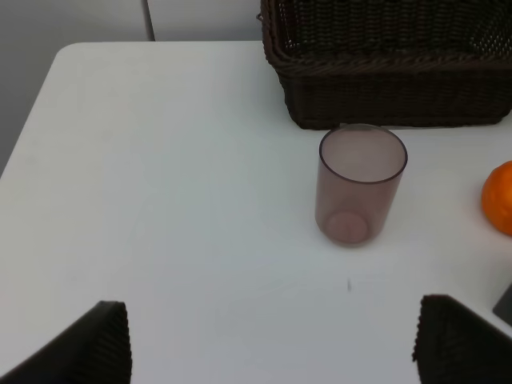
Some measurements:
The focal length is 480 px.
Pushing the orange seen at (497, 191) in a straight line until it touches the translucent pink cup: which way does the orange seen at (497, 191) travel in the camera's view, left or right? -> Left.
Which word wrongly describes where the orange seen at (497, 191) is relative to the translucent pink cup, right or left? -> Left.
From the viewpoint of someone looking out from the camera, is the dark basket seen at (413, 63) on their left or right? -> Right.
